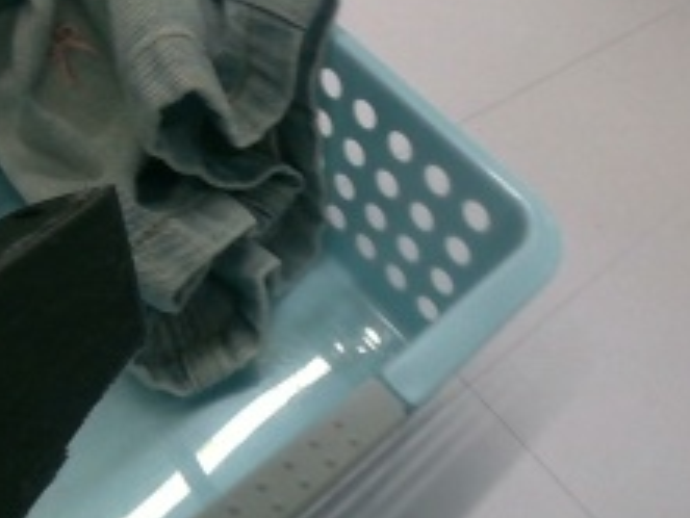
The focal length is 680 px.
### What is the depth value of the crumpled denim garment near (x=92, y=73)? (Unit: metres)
The camera is 0.214 metres from the crumpled denim garment near (x=92, y=73).

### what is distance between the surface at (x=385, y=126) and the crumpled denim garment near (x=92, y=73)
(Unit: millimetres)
Best guess: 92 millimetres.

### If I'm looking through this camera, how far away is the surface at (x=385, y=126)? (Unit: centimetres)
Around 19.2 centimetres.

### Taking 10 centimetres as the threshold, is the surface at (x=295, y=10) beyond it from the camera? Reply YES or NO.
YES

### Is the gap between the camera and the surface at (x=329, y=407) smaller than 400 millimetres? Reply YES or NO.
YES

